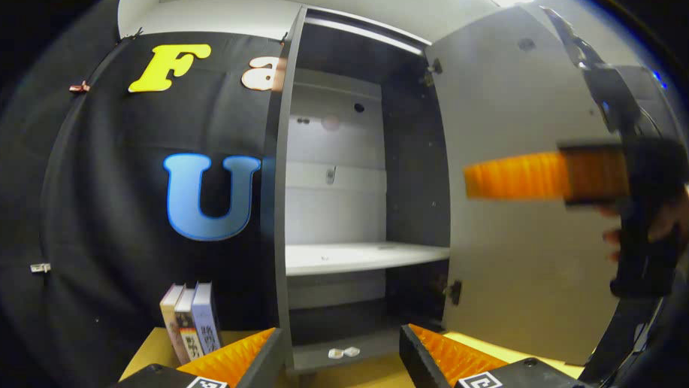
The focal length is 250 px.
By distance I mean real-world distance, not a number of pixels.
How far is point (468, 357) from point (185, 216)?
772mm

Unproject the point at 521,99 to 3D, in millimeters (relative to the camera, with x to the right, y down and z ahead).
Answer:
(315, -202, 312)

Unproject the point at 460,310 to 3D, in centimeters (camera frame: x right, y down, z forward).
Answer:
(25.1, 27.2, 40.8)

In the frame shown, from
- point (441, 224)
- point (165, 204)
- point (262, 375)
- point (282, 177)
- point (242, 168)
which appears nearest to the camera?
point (262, 375)

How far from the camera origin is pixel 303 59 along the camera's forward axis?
24.71 inches

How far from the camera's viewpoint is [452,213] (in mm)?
476

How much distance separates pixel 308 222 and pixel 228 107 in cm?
55.6

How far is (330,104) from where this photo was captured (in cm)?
71.8

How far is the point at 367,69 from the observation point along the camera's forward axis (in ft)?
2.228

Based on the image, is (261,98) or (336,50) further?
(261,98)

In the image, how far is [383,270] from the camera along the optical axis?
683 millimetres

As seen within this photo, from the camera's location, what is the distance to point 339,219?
666 mm

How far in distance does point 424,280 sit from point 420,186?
26.9cm

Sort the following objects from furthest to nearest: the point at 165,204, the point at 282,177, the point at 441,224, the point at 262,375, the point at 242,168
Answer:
the point at 242,168
the point at 165,204
the point at 441,224
the point at 282,177
the point at 262,375

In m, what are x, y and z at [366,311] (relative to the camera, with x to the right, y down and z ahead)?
(0.062, 0.356, 0.573)

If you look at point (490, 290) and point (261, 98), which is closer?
point (490, 290)

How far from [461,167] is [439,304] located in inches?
13.85

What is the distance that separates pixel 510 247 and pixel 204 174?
0.822 meters

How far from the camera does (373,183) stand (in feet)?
2.363

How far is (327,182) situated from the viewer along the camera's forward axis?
666 mm

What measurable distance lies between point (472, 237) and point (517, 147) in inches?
8.48

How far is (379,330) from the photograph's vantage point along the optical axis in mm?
464

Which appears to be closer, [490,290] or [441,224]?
[490,290]
